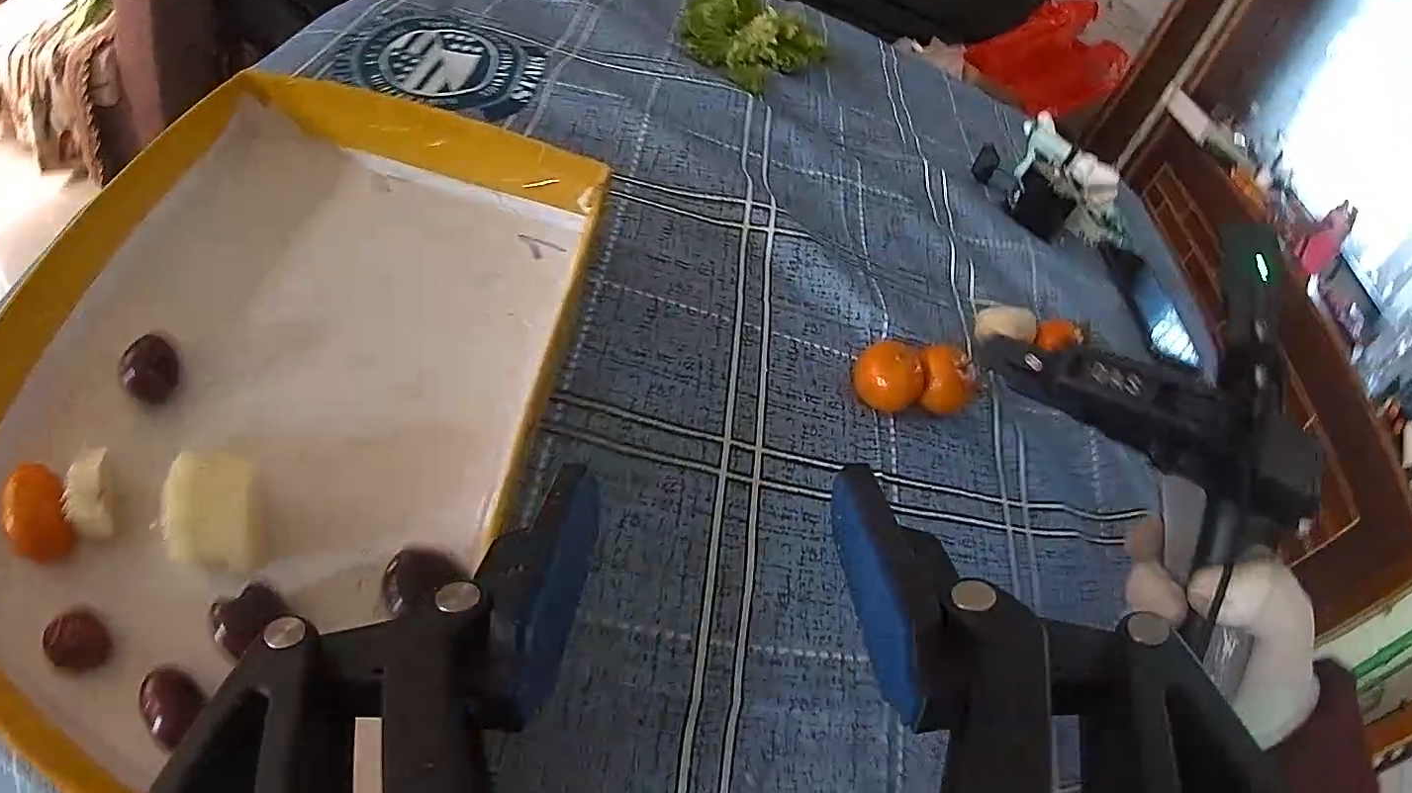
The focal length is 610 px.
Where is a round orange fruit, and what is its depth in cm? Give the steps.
Position in the image: (887, 374)
Edge pixels: (889, 339), (889, 412)
Size in pixels = 412 − 339 = 73 px
True size ≈ 3.6 cm
Depth = focal length × true size ÷ size in pixels = 610 × 3.6 ÷ 73 = 30.1 cm
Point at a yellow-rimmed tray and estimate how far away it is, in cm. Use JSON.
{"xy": [359, 267], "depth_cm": 24.4}
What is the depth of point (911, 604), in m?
0.08
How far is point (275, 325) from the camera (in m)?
0.21
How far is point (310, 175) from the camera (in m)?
0.26
